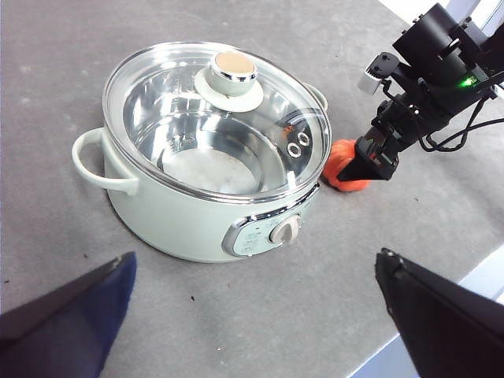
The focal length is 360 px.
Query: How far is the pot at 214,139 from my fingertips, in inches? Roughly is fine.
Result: ~16 in
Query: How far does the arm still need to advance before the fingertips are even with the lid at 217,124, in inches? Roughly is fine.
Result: ~15 in
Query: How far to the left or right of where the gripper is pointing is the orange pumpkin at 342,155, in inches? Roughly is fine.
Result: right by 5 in
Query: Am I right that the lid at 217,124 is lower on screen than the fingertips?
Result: no
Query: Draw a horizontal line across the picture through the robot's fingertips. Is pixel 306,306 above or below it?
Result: below
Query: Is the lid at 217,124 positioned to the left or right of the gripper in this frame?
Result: left
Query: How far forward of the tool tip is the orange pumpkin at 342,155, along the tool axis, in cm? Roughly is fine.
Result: ~39 cm
